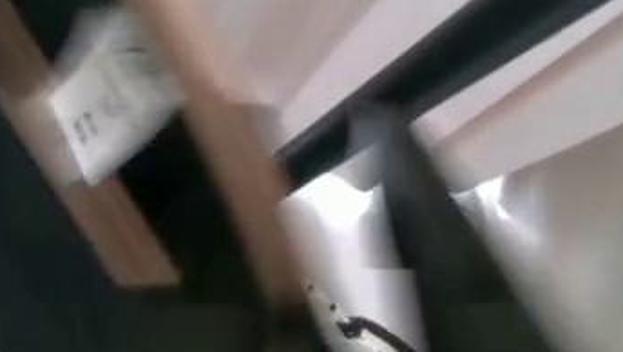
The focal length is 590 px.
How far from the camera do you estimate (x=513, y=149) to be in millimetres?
1119

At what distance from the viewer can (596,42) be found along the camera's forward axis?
0.807 meters

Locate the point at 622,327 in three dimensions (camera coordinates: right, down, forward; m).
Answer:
(0.572, 0.278, 1.142)

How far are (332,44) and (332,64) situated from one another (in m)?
0.050

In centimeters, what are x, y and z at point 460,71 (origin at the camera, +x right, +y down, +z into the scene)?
(4.2, -3.0, 16.7)

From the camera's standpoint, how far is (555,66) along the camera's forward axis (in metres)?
0.852

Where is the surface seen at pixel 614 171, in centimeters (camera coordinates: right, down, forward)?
(57.5, -1.1, 115.8)

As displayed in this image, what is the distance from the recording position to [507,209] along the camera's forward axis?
1353mm

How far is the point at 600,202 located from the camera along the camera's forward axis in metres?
1.182

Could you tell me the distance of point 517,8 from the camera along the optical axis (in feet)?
0.475

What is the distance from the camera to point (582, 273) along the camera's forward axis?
1.206 metres

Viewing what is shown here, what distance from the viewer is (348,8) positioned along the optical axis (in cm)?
75.1

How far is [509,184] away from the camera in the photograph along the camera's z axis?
1352 mm
